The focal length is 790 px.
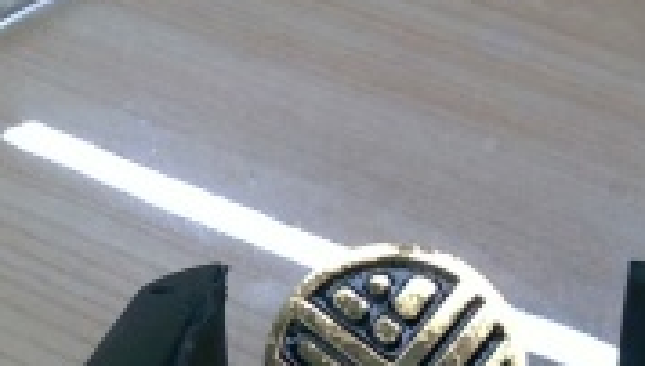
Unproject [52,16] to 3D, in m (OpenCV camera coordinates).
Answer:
(-0.058, -0.035, 0.177)

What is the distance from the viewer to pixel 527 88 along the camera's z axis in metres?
0.151

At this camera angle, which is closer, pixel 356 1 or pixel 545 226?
pixel 545 226

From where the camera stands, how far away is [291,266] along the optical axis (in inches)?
5.42

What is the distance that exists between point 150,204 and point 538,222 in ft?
0.231

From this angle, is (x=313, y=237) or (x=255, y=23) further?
(x=255, y=23)

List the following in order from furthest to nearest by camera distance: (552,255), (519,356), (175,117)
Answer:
(175,117)
(552,255)
(519,356)

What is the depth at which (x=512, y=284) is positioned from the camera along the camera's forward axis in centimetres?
13.0

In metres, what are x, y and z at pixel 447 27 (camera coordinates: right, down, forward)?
(0.025, -0.031, 0.161)

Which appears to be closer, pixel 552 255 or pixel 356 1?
pixel 552 255

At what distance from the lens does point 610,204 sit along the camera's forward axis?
136mm

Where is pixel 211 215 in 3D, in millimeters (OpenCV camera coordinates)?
(-20, 6, 145)

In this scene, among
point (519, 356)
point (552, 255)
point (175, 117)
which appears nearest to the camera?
point (519, 356)

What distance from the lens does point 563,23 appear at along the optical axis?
0.158 metres

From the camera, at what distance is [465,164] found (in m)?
0.144

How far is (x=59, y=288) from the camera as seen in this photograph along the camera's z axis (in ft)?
0.464

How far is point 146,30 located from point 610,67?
0.094 m

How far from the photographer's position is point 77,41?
0.172m

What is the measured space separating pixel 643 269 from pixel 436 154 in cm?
5.8

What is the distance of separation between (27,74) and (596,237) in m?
0.118

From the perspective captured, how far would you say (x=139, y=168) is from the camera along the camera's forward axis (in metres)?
0.153

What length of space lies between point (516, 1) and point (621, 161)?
42 millimetres
